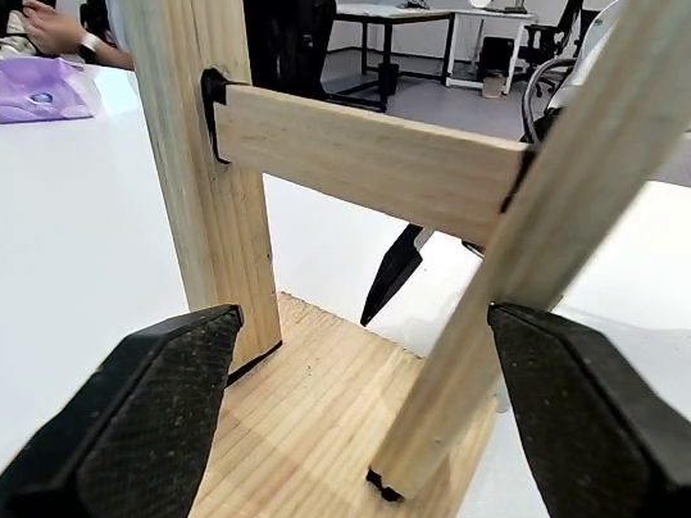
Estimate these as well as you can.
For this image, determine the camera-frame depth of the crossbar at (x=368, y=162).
Depth: 11.9 cm.
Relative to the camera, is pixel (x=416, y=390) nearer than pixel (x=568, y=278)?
No.
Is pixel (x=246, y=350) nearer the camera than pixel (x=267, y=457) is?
No.
